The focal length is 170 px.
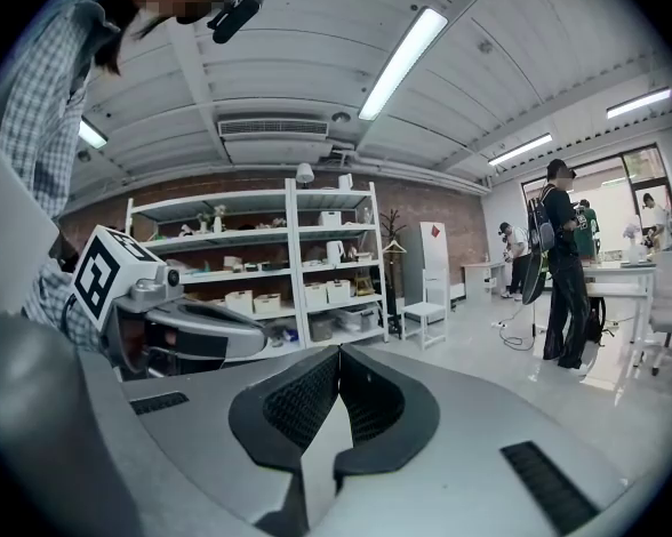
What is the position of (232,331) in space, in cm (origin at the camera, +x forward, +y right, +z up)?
(13.0, -8.7, -5.4)

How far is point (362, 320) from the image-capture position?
6.414 feet

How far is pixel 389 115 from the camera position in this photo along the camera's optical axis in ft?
5.742

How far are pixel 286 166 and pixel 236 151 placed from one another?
0.714m

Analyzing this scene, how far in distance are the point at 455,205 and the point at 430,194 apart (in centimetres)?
83.7

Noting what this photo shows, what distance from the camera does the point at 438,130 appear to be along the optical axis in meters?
1.954

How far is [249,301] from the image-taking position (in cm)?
161.6

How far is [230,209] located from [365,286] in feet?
6.564

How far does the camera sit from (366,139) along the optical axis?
2.020 meters

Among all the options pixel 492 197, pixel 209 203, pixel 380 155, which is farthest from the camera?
pixel 492 197

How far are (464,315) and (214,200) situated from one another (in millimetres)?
3858

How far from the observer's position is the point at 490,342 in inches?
57.97

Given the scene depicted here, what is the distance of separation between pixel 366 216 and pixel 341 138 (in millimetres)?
1351

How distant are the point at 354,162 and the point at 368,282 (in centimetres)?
181.5

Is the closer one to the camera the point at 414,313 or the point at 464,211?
the point at 414,313

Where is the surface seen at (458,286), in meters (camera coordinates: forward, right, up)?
(3.319, 2.695, -0.405)

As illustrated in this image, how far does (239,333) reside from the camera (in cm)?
13.3

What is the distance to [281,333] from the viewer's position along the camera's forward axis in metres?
2.081

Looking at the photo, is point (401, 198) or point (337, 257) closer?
point (337, 257)

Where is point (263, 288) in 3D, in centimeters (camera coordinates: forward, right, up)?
(223.4, -98.0, -27.4)

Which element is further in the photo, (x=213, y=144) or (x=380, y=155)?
(x=380, y=155)

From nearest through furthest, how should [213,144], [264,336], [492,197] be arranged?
[264,336], [213,144], [492,197]

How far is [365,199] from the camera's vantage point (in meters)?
2.191
